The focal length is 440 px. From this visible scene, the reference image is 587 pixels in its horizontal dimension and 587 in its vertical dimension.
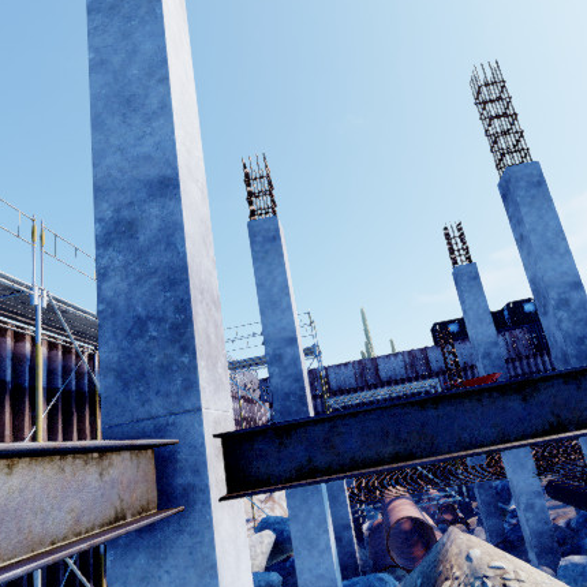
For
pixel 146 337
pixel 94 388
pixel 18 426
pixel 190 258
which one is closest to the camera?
pixel 146 337

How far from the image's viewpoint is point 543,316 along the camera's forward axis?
296 inches

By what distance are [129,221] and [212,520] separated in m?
1.94

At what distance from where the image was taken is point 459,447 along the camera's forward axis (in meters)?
2.47

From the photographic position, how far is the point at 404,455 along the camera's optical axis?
251cm

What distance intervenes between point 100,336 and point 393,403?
72.2 inches

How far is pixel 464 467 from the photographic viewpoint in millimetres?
14808

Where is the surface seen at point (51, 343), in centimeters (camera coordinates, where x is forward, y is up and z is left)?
(1066, -121, 564)

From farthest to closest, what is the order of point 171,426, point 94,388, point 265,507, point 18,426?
point 265,507
point 94,388
point 18,426
point 171,426

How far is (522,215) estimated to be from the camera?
25.4ft

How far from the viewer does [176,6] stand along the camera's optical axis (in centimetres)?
403

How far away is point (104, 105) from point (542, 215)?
7.27 metres

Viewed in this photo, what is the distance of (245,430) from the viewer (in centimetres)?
257

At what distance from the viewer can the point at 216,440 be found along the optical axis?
2.65 m

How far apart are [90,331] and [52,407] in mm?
1879

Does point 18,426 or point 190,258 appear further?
point 18,426

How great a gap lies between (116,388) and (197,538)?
3.21ft

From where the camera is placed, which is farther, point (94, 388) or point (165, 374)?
point (94, 388)

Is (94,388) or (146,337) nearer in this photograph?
(146,337)

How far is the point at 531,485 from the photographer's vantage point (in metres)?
10.6

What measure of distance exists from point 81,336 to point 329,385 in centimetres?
2528

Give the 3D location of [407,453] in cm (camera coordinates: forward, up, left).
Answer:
(251, -96, -69)

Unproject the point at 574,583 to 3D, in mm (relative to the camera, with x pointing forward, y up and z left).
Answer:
(8648, -6280, -6072)
